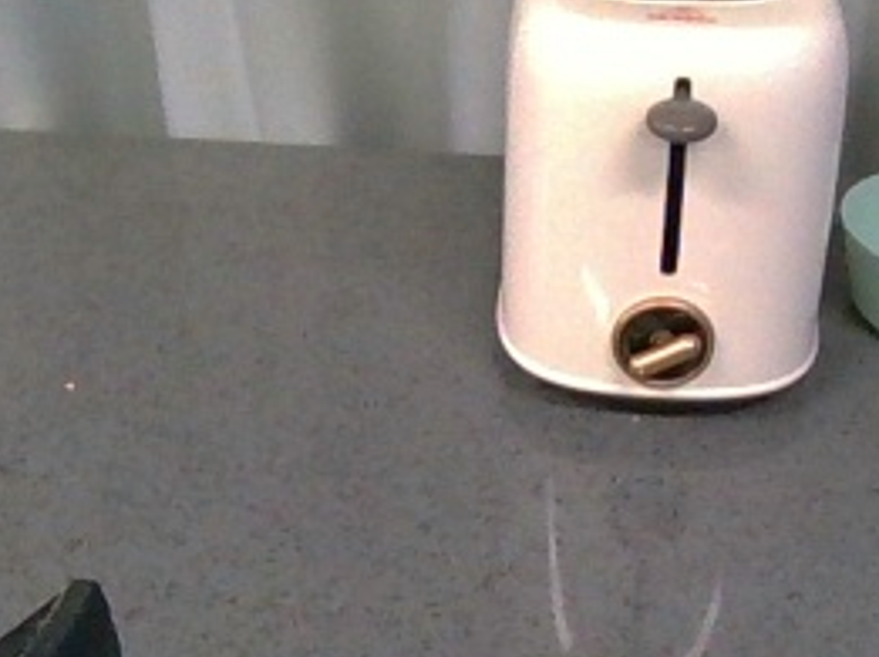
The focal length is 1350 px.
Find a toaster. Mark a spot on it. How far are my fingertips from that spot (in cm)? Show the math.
Where the fingertips would meet: pixel (638, 639), depth ~ 10.2 cm
Toaster: pixel (675, 109), depth ~ 45.7 cm
Ahead = object depth - fingertip depth = 45.7 - 10.2 = 35.5 cm
Right of the fingertips ~ 4.4 cm
Down from the fingertips ~ -10.5 cm
Distance = sqrt(ahead**2 + right**2 + down**2) = sqrt(35.5**2 + 4.4**2 + (-10.5)**2) = 37.3 cm
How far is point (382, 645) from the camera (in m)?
0.442
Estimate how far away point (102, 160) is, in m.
0.778
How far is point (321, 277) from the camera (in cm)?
65.5
